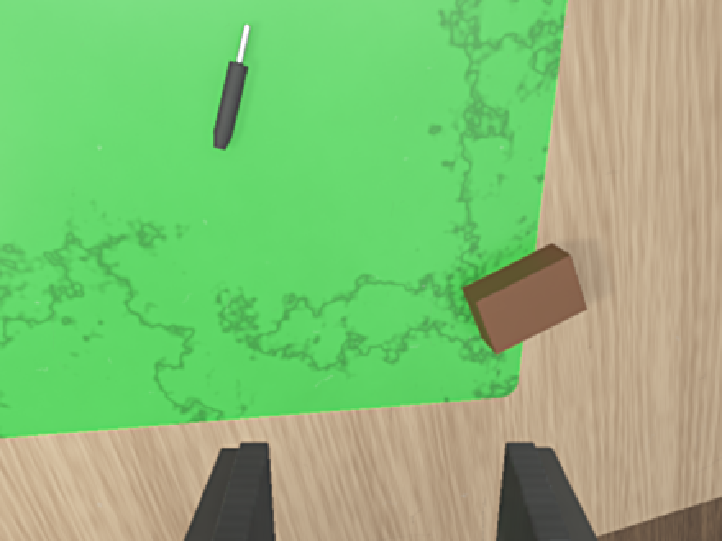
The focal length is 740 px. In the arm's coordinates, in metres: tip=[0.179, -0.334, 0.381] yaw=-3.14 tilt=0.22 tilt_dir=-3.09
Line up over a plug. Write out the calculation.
Plug: at (232, 94)
Going straight down, the gripper lands at: (258, 186)
Error right in the image: about -0.011 m
Error up in the image: about 0.047 m
Image right, in the arm's axes = (cos(yaw), sin(yaw)) = (cos(-3.14), sin(-3.14)) = (-1.000, -0.002)
Image up, in the arm's axes = (-sin(yaw), cos(yaw)) = (0.002, -1.000)
Move = error right * image right + error up * image up = -0.011 * (-1.000, -0.002) + 0.047 * (0.002, -1.000) = (0.011, -0.047) m
Goal = tip + move = (0.179, -0.334) + (0.011, -0.047) = (0.190, -0.381) m
Distance to move = sqrt(0.011^2 + (-0.047)^2) = 0.048 m
Already lined up (within 0.02 m)? 0.048 >= 0.02, so no
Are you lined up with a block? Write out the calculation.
Block: at (525, 297)
Going straight down, the gripper lands at: (258, 186)
Error right in the image: about 0.148 m
Error up in the image: about -0.063 m
Image right, in the arm's axes = (cos(yaw), sin(yaw)) = (cos(-3.14), sin(-3.14)) = (-1.000, -0.002)
Image up, in the arm's axes = (-sin(yaw), cos(yaw)) = (0.002, -1.000)
Move = error right * image right + error up * image up = 0.148 * (-1.000, -0.002) + (-0.063) * (0.002, -1.000) = (-0.148, 0.063) m
Goal = tip + move = (0.179, -0.334) + (-0.148, 0.063) = (0.031, -0.271) m
Distance to move = sqrt((-0.148)^2 + 0.063^2) = 0.161 m
Lined up (within 0.02 m)? 0.161 >= 0.02, so no
